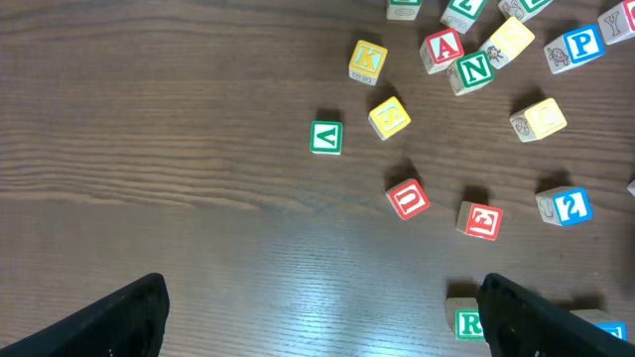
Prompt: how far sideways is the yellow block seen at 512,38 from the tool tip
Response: 0.181m to the right

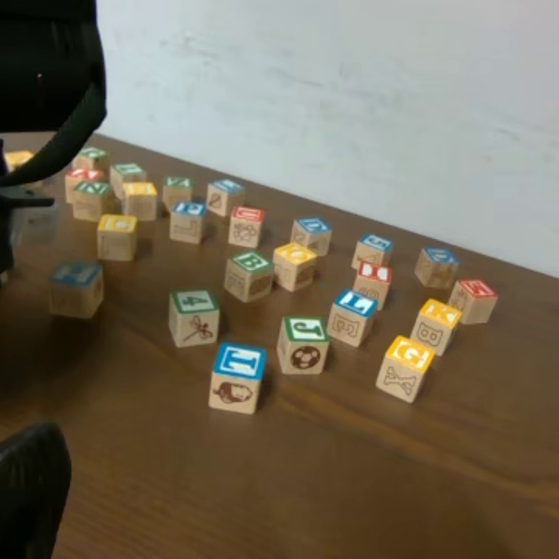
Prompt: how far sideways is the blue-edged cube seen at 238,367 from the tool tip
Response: 0.049m to the left

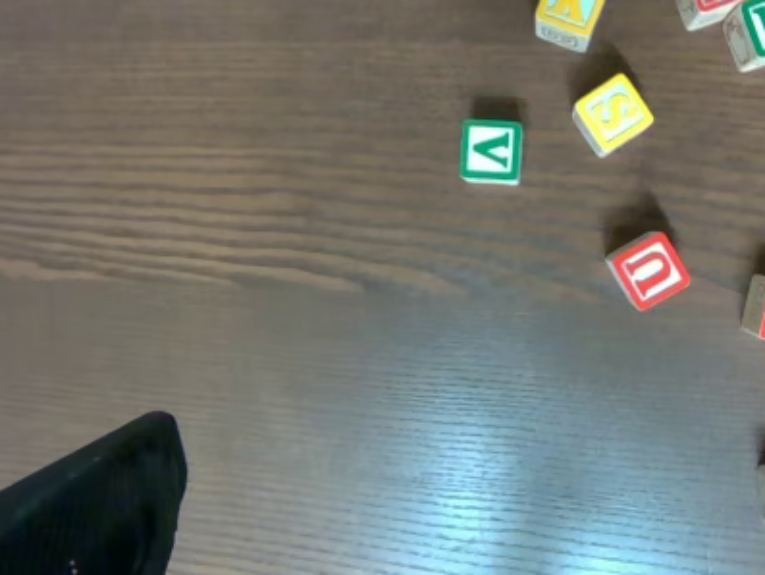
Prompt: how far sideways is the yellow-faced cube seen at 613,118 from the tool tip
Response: 0.068m to the right

